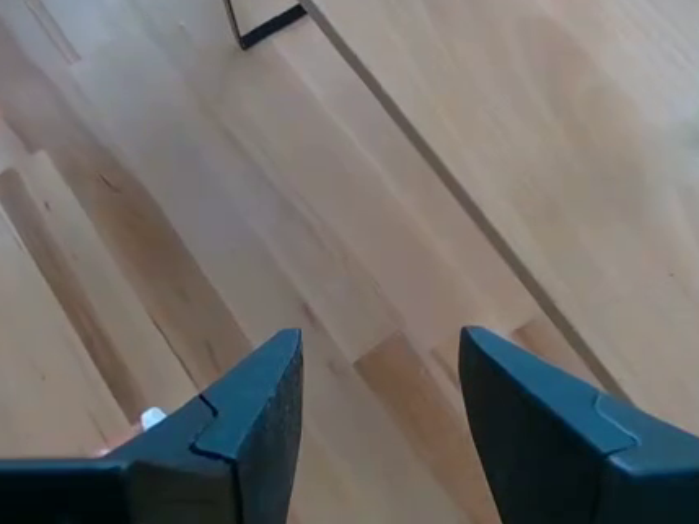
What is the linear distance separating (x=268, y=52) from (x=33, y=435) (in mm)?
302

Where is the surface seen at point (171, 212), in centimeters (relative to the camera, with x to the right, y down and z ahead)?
(-12.1, -3.4, 35.6)

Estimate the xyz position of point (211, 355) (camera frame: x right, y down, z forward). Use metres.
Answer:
(-0.088, 0.059, 0.332)

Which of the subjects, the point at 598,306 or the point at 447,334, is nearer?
the point at 598,306

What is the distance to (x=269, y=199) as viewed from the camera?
1.179 ft

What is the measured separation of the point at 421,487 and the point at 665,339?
17.8cm

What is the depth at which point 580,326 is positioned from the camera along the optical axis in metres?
0.193

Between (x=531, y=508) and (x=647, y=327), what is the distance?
142mm

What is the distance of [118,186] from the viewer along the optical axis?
36.0cm

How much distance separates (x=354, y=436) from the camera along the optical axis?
1.054ft

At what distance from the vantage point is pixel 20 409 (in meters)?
0.321

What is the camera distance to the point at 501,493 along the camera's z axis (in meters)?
0.088

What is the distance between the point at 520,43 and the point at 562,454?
0.198 meters

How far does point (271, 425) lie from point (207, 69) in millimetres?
365

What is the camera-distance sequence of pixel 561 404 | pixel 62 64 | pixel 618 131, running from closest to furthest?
pixel 561 404, pixel 618 131, pixel 62 64

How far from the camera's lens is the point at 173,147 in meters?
0.368

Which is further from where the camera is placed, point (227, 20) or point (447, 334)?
point (227, 20)

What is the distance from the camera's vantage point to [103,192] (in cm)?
35.9

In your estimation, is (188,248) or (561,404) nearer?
(561,404)

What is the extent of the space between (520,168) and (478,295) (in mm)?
150

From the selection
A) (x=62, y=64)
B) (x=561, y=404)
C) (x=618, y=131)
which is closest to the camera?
(x=561, y=404)

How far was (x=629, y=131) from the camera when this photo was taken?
0.698 ft

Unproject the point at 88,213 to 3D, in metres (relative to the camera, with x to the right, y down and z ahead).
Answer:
(-0.178, -0.033, 0.355)
